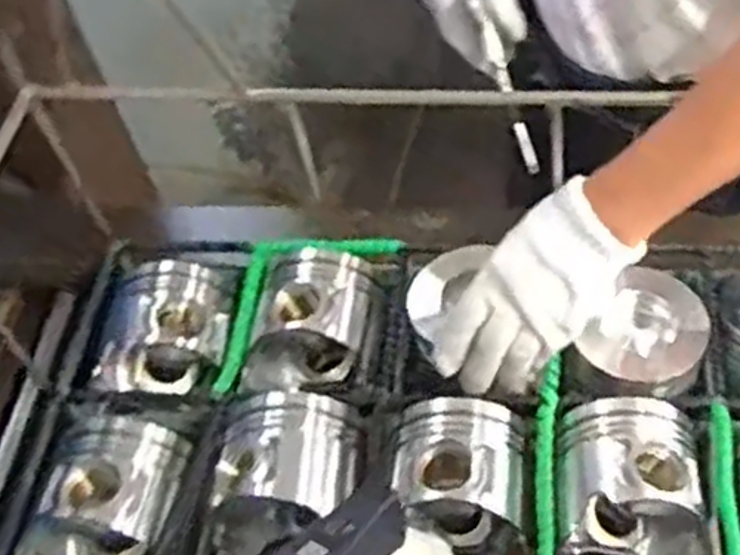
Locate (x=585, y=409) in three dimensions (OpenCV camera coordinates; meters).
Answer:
(0.165, 0.101, 0.720)

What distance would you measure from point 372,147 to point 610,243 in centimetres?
65.4

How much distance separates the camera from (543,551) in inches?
25.94

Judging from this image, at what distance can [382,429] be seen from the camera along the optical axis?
768 mm

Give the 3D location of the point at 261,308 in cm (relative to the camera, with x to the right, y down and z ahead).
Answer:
(-8.8, 2.7, 83.7)

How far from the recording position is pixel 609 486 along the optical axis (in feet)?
2.19

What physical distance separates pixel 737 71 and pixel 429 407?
33.2 cm

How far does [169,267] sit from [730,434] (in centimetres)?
49.7

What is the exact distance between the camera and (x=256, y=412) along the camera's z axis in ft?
2.49

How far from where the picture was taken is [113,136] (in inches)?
46.27

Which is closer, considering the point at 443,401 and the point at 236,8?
the point at 443,401

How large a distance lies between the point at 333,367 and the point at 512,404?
0.18 m

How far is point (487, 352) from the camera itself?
73.6 centimetres

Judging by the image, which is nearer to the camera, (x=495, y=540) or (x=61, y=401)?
(x=495, y=540)

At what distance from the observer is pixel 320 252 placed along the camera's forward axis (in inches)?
33.79

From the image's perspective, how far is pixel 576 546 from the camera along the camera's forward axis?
27.53 inches

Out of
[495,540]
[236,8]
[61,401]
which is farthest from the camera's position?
[236,8]

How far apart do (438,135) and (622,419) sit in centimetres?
66.5

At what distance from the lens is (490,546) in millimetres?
731

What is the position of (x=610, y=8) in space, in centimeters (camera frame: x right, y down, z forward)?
(19.0, -21.1, 74.5)

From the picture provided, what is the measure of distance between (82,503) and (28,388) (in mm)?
220

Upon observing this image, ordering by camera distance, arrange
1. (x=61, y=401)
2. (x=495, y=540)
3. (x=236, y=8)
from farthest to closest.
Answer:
(x=236, y=8) → (x=61, y=401) → (x=495, y=540)

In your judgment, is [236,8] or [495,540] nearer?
[495,540]
